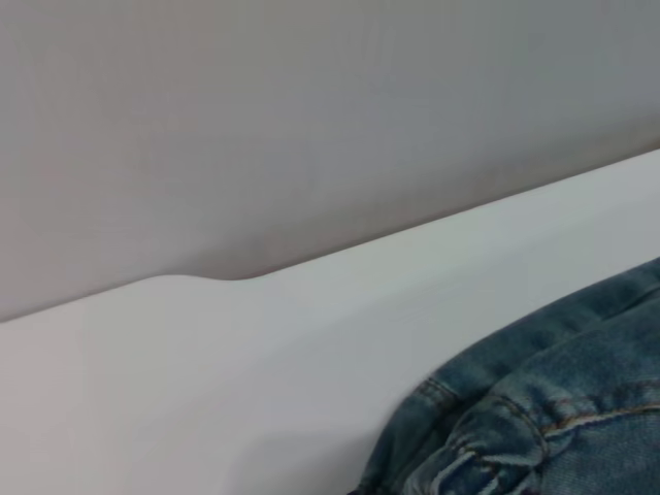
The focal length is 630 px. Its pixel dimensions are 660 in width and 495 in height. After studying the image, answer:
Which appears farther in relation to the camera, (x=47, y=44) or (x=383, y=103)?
(x=383, y=103)

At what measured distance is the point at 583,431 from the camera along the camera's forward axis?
0.290 m

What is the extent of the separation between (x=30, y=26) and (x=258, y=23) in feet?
0.308

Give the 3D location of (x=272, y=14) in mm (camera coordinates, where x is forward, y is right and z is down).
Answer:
(284, -23, -106)

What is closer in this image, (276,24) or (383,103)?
(276,24)

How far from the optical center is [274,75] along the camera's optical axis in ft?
1.010

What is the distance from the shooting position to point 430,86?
1.146 ft

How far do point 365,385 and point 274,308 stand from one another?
71 mm

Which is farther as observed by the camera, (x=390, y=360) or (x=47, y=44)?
(x=390, y=360)

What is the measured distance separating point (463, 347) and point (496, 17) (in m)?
0.174

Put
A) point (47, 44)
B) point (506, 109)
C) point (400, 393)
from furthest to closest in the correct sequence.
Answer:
point (506, 109), point (400, 393), point (47, 44)

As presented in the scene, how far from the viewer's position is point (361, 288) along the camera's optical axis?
36.5 cm

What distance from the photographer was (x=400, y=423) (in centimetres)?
30.4

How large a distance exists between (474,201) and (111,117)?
25.6 cm

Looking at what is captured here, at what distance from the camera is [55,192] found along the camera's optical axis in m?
0.311

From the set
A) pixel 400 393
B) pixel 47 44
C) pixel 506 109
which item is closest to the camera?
pixel 47 44

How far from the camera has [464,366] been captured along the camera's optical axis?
32.4 cm

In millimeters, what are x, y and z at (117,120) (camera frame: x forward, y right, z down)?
(295, -96, -61)

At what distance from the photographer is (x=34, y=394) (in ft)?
1.075

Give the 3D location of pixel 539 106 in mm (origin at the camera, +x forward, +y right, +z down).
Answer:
(394, 135, -90)

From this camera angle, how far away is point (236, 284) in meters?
0.375

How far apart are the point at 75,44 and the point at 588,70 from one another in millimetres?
293

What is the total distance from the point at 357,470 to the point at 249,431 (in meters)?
0.056
